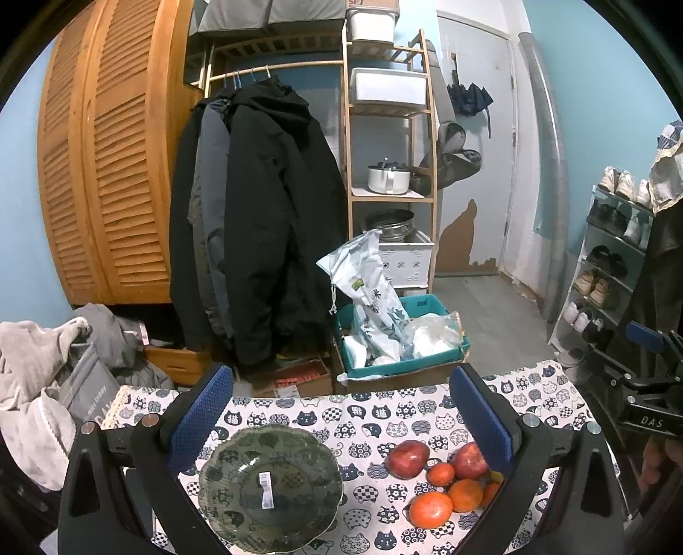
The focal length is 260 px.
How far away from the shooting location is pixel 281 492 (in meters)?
0.333

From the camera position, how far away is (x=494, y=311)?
1.416 metres

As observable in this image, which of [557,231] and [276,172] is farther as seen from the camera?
[557,231]

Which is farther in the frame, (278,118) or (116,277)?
(116,277)

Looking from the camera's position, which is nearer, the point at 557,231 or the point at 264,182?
the point at 264,182

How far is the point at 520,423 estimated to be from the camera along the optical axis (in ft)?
0.207

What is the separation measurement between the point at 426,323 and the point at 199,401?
67.4 cm

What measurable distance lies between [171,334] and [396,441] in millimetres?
930

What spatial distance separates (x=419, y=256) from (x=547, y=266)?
1.262 meters

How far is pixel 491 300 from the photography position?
1522 mm

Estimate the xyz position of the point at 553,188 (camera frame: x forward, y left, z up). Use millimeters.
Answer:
(1182, -1378, 641)

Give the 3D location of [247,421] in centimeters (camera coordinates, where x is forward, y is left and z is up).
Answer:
(45.6, 18.6, -26.7)

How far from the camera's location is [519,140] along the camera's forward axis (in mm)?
1301

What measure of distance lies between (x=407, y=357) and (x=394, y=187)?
0.531 metres

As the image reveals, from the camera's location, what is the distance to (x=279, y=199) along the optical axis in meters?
0.591

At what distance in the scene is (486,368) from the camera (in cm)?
102.0

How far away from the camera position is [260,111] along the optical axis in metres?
0.524

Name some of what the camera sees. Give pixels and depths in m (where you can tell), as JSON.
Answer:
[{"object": "green glass bowl", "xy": [271, 491]}, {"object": "cat-print tablecloth", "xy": [376, 421], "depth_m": 0.457}]
